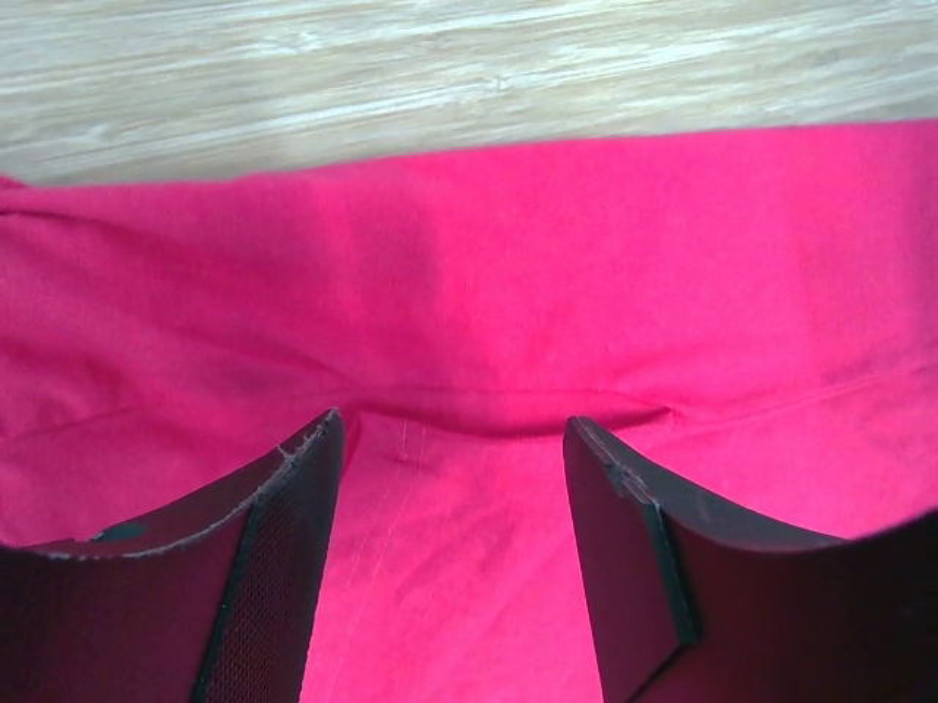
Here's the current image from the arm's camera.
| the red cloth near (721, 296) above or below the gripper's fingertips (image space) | above |
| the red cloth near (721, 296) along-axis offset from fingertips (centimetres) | 7.9 |
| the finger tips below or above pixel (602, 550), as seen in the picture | above |
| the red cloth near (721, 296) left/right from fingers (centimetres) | right by 10.3 |
